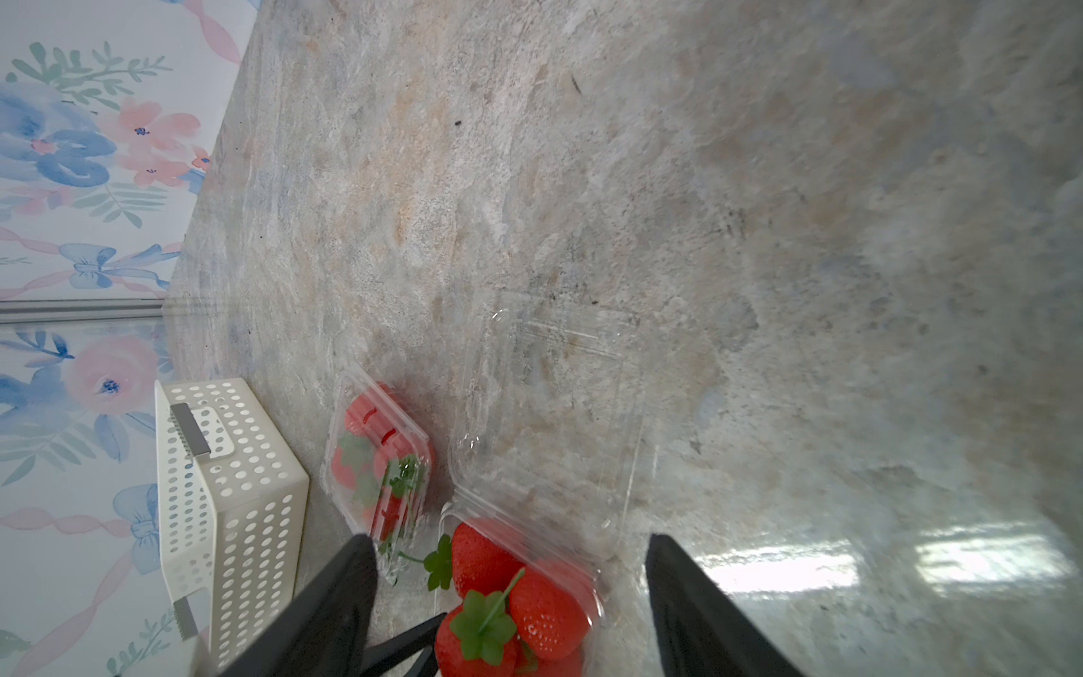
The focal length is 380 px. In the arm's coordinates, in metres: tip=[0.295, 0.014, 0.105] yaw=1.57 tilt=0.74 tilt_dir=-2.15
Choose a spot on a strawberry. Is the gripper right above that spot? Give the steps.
Strawberry: pixel (547, 612)
Where the gripper would land: (649, 444)
Error right in the image: about -0.034 m
Error up in the image: about -0.075 m
Image right, in the arm's axes = (cos(yaw), sin(yaw)) = (cos(1.57), sin(1.57)) = (0.001, 1.000)
Image up, in the arm's axes = (-sin(yaw), cos(yaw)) = (-1.000, 0.001)
Move = error right * image right + error up * image up = -0.034 * (0.001, 1.000) + (-0.075) * (-1.000, 0.001) = (0.075, -0.034) m
New position = tip + move = (0.295, 0.014) + (0.075, -0.034) = (0.370, -0.020) m
Length of the move = sqrt(0.075^2 + (-0.034)^2) = 0.082 m
Lined up (within 0.02 m)? 0.082 >= 0.02, so no
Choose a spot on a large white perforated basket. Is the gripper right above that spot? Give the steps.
Large white perforated basket: pixel (234, 492)
Where the gripper would land: (649, 444)
Error right in the image: about -0.348 m
Error up in the image: about -0.102 m
Image right, in the arm's axes = (cos(yaw), sin(yaw)) = (cos(1.57), sin(1.57)) = (0.001, 1.000)
Image up, in the arm's axes = (-sin(yaw), cos(yaw)) = (-1.000, 0.001)
Move = error right * image right + error up * image up = -0.348 * (0.001, 1.000) + (-0.102) * (-1.000, 0.001) = (0.102, -0.348) m
New position = tip + move = (0.295, 0.014) + (0.102, -0.348) = (0.397, -0.334) m
Length of the move = sqrt(0.102^2 + (-0.348)^2) = 0.363 m
Lined up (within 0.02 m)? 0.363 >= 0.02, so no
